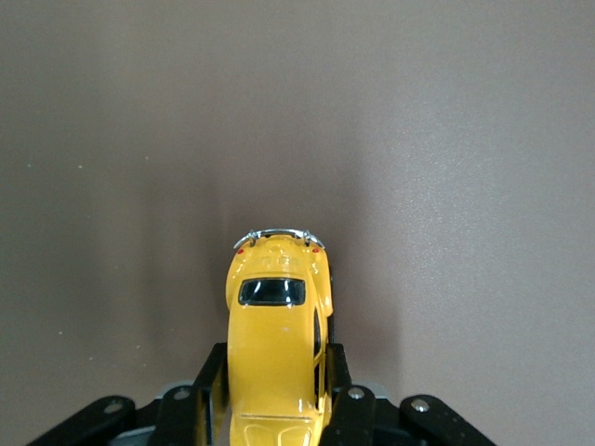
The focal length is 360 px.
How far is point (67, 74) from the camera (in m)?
0.178
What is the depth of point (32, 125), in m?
0.182
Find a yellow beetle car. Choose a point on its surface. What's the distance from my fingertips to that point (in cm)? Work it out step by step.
Where the fingertips would meet: at (277, 363), depth ≈ 16.4 cm
Yellow beetle car: at (277, 287), depth ≈ 14.1 cm
Ahead = object depth - fingertip depth = 14.1 - 16.4 = -2.3 cm
Right of the fingertips ≈ 0.1 cm
Down from the fingertips ≈ -3.9 cm
Total distance = √(ahead² + right² + down²) = √((-2.3)² + 0.1² + (-3.9)²) = 4.5 cm
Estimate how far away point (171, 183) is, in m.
0.174
